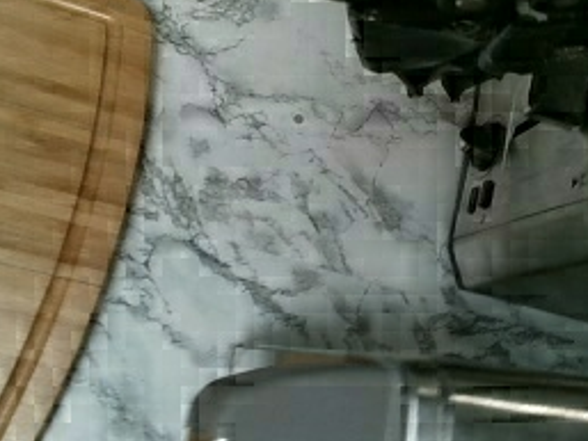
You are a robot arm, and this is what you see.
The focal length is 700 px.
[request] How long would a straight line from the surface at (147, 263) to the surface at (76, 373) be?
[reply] 70 mm.
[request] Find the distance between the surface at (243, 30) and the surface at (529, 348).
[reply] 270 mm.
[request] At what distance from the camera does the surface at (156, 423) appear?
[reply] 390 mm.
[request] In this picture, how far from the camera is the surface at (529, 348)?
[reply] 446 mm.
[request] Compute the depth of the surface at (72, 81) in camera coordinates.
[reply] 394 mm.
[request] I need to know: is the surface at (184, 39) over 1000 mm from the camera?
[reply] No.
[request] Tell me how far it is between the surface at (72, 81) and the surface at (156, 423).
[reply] 195 mm.
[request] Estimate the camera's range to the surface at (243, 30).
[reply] 440 mm.
